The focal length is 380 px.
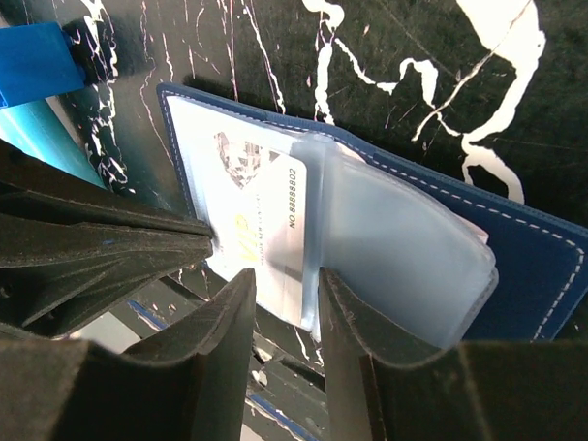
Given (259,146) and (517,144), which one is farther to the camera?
(259,146)

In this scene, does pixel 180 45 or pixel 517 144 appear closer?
pixel 517 144

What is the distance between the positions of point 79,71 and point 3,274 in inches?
4.66

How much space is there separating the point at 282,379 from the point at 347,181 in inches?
6.70

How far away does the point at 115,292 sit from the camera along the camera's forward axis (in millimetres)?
167

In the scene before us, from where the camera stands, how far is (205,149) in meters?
0.151

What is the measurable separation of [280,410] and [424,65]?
0.807 ft

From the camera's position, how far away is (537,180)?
0.094 m

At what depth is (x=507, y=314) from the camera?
11.3cm

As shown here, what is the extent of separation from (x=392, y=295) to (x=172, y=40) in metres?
0.128

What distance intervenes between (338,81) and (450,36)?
0.034m

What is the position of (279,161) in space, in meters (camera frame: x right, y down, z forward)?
(-0.005, -0.020, 0.129)

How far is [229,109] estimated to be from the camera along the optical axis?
0.138 meters

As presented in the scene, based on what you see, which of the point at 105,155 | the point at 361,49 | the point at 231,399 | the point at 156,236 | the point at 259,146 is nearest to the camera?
the point at 231,399

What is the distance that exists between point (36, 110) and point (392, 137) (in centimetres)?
21.6

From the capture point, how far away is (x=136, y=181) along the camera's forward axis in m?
0.226

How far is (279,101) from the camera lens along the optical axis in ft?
0.431

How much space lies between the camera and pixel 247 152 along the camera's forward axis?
136 mm

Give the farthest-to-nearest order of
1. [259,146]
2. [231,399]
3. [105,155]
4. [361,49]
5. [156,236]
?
[105,155]
[156,236]
[259,146]
[361,49]
[231,399]

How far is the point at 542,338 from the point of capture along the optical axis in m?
0.111

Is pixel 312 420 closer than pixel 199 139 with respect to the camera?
No

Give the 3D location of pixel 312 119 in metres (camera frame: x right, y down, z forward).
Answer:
(0.006, -0.034, 0.127)

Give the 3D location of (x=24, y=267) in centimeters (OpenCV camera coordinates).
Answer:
(-9.9, 1.7, 13.7)
